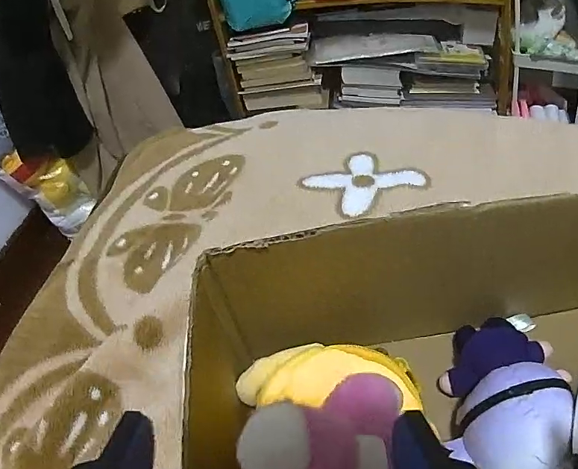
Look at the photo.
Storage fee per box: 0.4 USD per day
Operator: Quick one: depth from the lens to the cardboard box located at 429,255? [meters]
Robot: Around 0.220 meters.
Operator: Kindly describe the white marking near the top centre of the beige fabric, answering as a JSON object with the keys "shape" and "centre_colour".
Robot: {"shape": "four-petalled flower", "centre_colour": "brown"}
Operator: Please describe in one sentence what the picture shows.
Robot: The picture shows an open cardboard box containing colourful soft toys on a patterned beige and brown fabric, with stacks of books and papers on a shelf behind it.
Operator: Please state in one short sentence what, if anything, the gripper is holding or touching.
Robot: The gripper's dark fingers appear open and hold nothing, although whether one touches a soft toy is unclear.
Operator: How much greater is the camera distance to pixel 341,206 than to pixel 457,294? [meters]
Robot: Just about 0.141 meters.
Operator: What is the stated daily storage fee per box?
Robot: 0.4 USD per day
